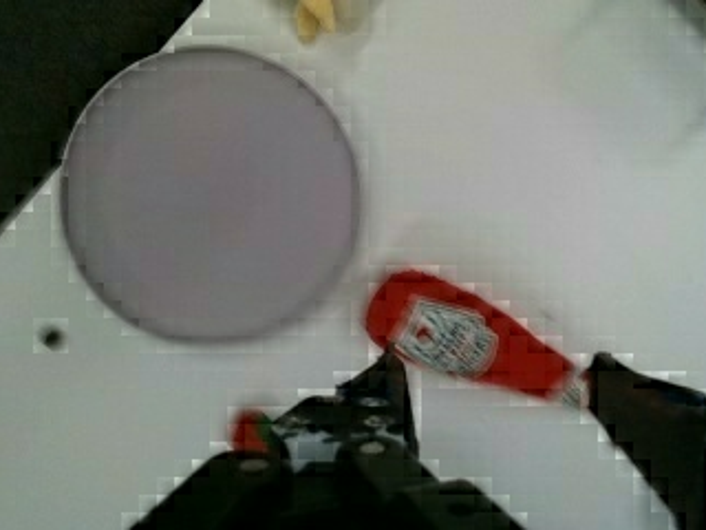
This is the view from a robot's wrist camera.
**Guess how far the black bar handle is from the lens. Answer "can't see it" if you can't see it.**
can't see it

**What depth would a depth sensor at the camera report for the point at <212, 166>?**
About 553 mm.

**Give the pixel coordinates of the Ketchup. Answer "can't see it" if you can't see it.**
<466, 341>

